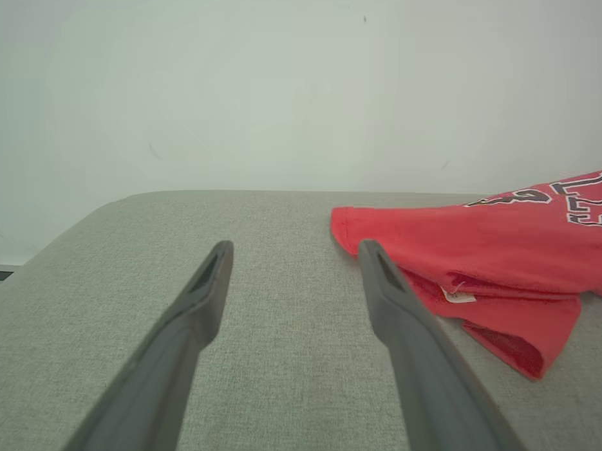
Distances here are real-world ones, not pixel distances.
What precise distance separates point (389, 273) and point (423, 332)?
0.025 m

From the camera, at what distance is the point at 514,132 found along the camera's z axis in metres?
0.605

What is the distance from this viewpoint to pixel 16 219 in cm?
71.6

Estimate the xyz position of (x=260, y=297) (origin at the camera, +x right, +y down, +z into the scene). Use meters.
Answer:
(-0.036, 0.064, 0.270)

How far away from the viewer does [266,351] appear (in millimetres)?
226

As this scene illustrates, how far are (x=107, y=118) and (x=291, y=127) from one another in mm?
366

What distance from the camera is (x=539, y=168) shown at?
634 millimetres

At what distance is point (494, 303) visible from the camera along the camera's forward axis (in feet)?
0.815

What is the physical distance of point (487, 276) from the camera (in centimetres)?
24.7

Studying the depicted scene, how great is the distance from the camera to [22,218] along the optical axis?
28.12 inches

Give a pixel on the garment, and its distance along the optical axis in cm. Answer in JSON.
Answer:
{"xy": [510, 247], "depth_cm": 27.7}

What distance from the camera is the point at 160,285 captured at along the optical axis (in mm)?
287

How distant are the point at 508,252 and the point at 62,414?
35.9cm

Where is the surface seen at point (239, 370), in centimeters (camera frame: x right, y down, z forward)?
(-4.3, 10.3, 21.4)

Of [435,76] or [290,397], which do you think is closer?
[290,397]

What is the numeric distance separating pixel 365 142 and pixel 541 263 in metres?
0.418

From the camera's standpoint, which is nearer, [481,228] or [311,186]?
[481,228]

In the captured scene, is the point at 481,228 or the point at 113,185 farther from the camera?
the point at 113,185
